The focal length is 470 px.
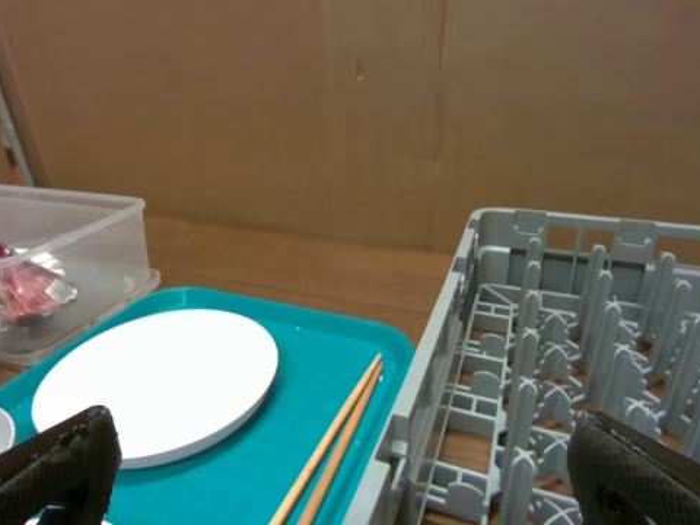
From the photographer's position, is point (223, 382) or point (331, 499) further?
point (223, 382)

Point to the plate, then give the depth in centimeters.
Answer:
(156, 382), 39.2 centimeters

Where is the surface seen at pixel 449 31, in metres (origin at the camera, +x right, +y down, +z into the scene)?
(0.112, -0.258, 0.527)

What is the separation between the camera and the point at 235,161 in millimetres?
713

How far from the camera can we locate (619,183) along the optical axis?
52.3 centimetres

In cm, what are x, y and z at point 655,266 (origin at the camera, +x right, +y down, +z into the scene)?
(26.5, 0.3, 41.2)

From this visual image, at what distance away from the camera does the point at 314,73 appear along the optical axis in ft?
1.995

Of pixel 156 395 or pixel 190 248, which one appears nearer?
pixel 156 395

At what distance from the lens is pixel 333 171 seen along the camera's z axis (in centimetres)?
65.3

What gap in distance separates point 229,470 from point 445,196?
0.420 meters

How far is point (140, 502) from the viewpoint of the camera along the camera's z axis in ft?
0.961

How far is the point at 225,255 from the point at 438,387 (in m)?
0.425

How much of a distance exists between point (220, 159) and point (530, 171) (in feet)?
1.460

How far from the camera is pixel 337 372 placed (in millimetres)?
406

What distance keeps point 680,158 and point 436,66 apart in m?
0.275

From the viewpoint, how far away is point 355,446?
0.328 metres

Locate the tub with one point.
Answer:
(98, 219)

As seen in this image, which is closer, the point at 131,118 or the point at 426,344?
the point at 426,344

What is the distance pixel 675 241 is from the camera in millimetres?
443
